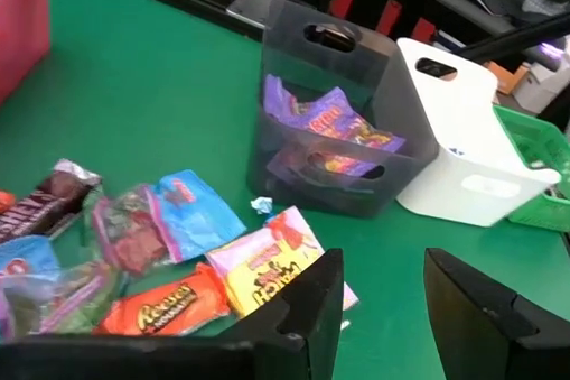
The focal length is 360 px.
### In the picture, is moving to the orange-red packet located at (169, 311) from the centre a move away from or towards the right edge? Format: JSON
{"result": "away from"}

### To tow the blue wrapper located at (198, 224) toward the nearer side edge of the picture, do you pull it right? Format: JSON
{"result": "no"}

